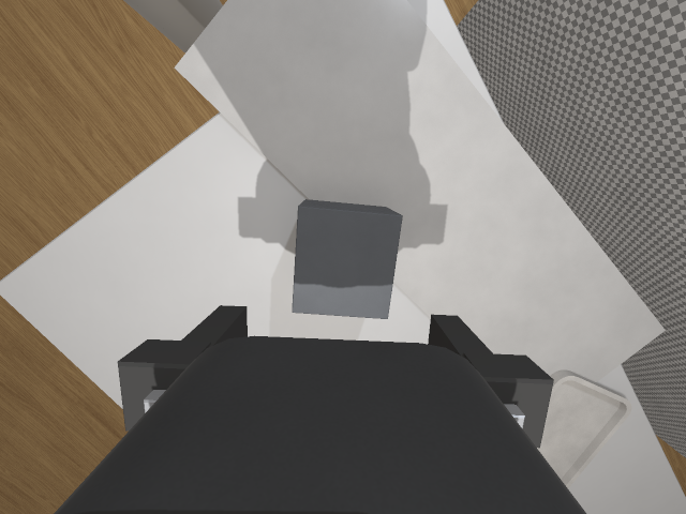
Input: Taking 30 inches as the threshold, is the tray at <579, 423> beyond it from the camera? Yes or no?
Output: No.
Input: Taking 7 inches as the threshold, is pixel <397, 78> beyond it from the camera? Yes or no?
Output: Yes.
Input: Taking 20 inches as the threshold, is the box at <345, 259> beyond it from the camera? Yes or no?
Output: No.
